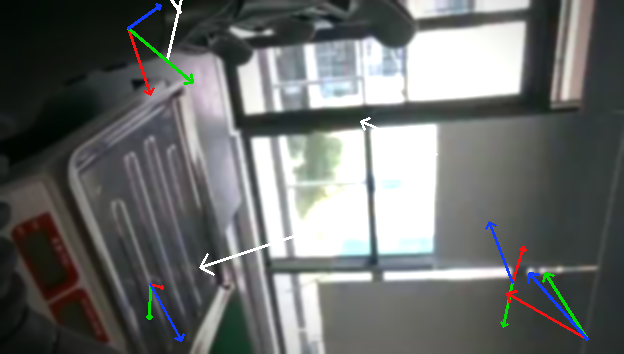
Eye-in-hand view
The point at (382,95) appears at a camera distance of 3.16 meters.
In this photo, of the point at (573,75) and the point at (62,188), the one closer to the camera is the point at (62,188).
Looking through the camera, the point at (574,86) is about 2.92 meters away.
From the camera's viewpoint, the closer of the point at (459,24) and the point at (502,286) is the point at (459,24).
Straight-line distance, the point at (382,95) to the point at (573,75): 1.31 meters.
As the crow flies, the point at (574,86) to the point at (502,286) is 1.63 meters.
